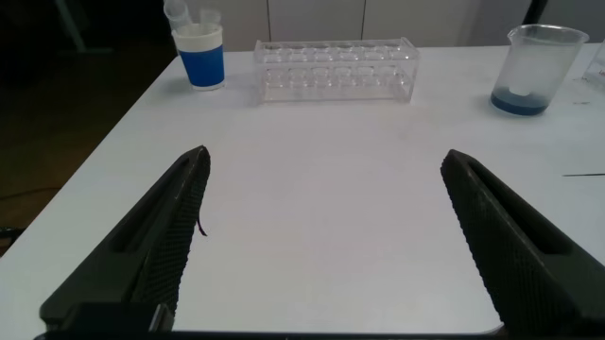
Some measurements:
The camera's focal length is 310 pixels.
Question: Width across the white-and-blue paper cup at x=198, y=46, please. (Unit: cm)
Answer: About 6.3 cm

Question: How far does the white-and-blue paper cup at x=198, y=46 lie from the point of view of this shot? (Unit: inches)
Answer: About 18.2 in

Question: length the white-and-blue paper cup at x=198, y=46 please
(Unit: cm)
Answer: About 10.1 cm

